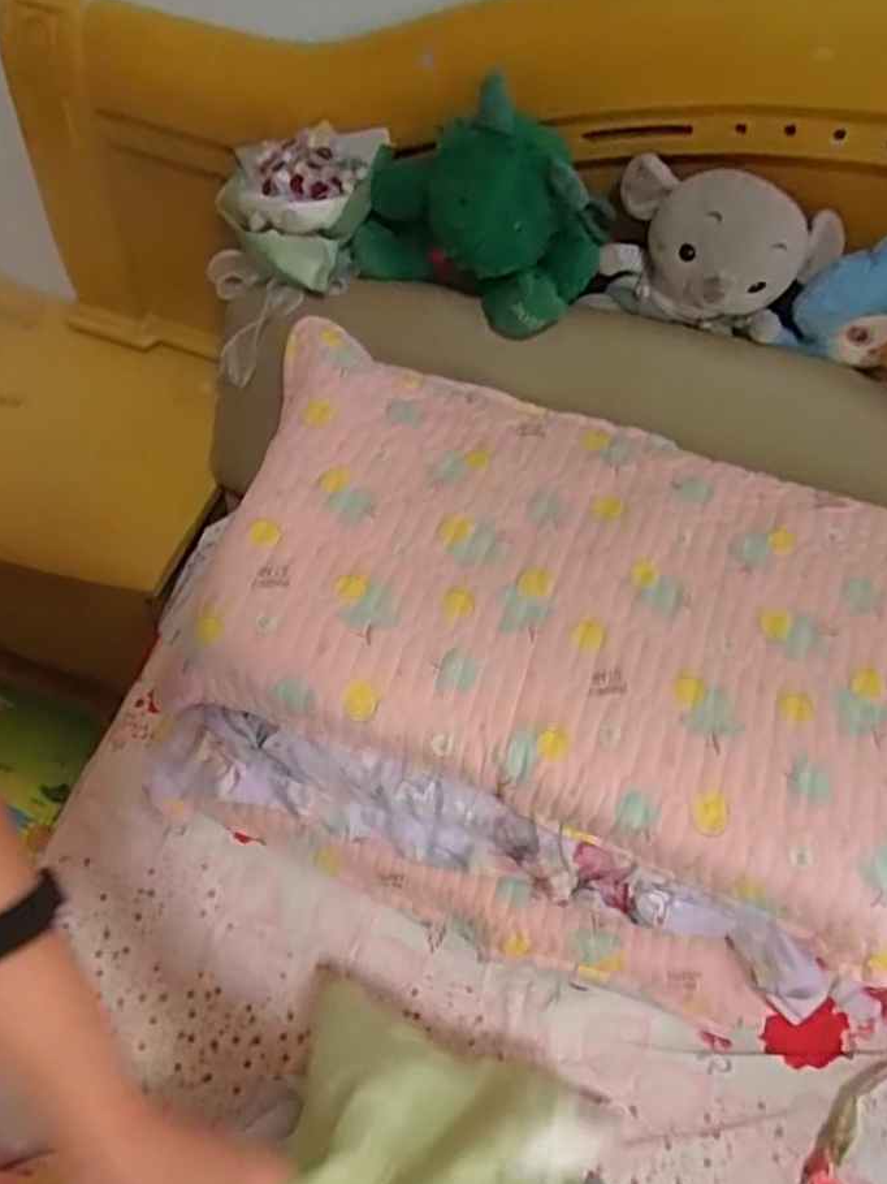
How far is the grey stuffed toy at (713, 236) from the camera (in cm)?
81.0
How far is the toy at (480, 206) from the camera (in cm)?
82.9
